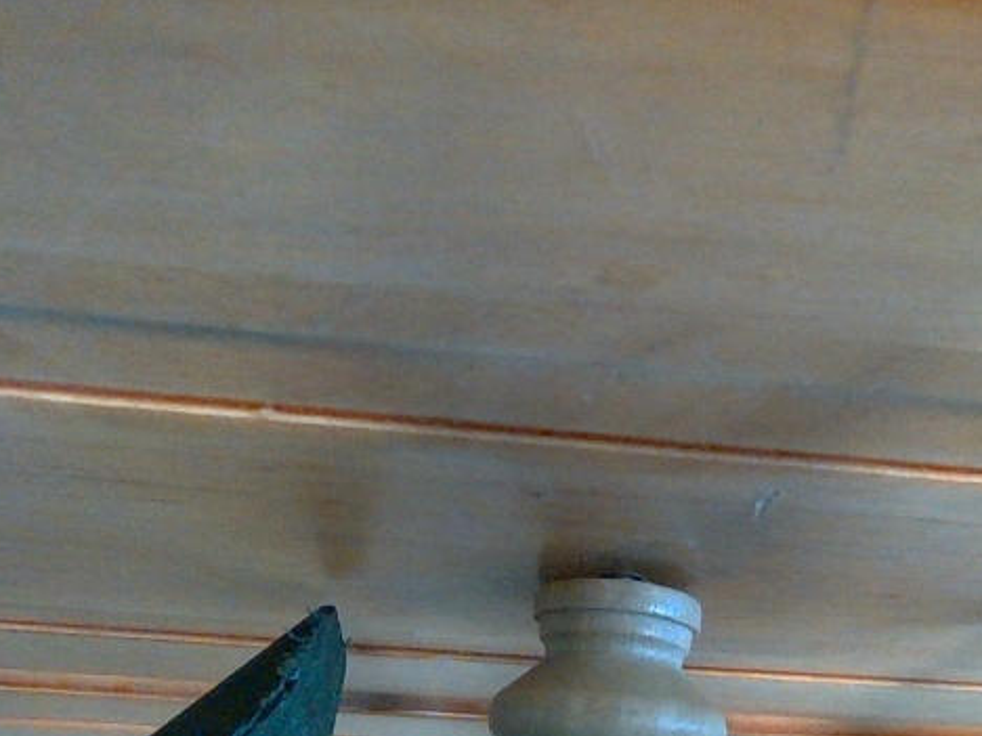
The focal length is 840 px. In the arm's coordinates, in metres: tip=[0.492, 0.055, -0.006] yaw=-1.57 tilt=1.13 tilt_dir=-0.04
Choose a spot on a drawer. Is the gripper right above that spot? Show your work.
Drawer: pixel (561, 493)
Going straight down, the gripper lands at: (671, 629)
Offset right in the picture ~ -0.015 m
Offset up in the picture ~ 0.000 m
Picture right, in the arm's axes = (cos(yaw), sin(yaw)) = (cos(-1.57), sin(-1.57)) = (0.001, -1.000)
Picture up, in the arm's axes = (-sin(yaw), cos(yaw)) = (1.000, 0.001)
Move = offset right * picture right + offset up * picture up = -0.015 * (0.001, -1.000) + 0.000 * (1.000, 0.001) = (0.000, 0.015) m
New position = tip + move = (0.492, 0.055) + (0.000, 0.015) = (0.492, 0.070) m
Distance to move = sqrt(0.000**2 + 0.015**2) = 0.015 m
Lined up (within 0.02 m)? 0.015 < 0.02, so yes
